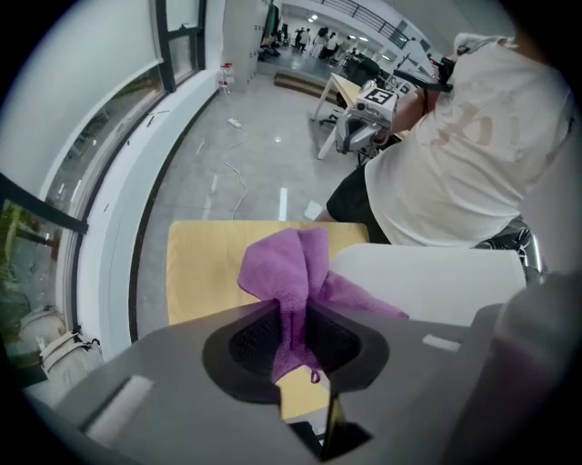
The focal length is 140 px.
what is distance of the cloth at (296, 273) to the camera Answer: Around 10 centimeters.
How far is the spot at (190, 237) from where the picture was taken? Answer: It's roughly 29 centimeters from the lens.
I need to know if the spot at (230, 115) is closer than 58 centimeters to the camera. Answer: No.
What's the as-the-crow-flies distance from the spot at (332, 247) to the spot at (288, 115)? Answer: Just about 219 centimeters.
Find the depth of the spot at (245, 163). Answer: Maybe 125 centimeters.
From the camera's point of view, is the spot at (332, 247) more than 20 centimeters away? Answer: Yes.
